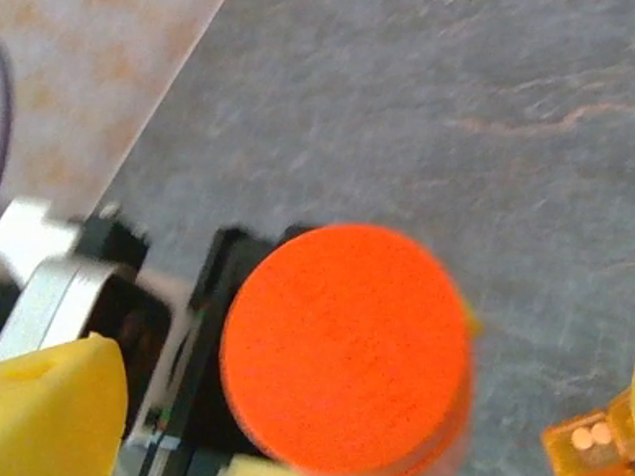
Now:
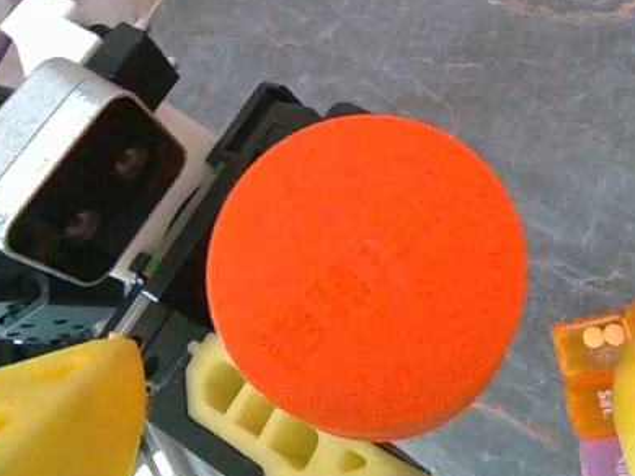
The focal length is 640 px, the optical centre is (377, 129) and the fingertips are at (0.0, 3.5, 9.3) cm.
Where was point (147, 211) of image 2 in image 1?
[149, 372]
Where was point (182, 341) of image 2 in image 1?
[210, 475]
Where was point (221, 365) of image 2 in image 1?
out of view
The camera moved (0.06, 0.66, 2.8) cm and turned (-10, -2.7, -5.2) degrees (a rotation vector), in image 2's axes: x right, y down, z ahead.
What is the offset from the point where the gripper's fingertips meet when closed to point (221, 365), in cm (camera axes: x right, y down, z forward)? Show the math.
Match in image 1: out of view, so can't triangulate
Estimated depth ≈ 15.8 cm
Right of the camera = (x - centre x) · depth / focal length = (221 - 377) · 15.8 / 640 = -3.9 cm
Down from the camera = (y - centre y) · depth / focal length = (365 - 129) · 15.8 / 640 = 5.8 cm
From the fingertips = (right, down, depth) - fingertips = (-3.9, 5.8, 15.8) - (0.0, 3.5, 9.3) = (-3.9, 2.3, 6.5) cm
Between the fingers? no
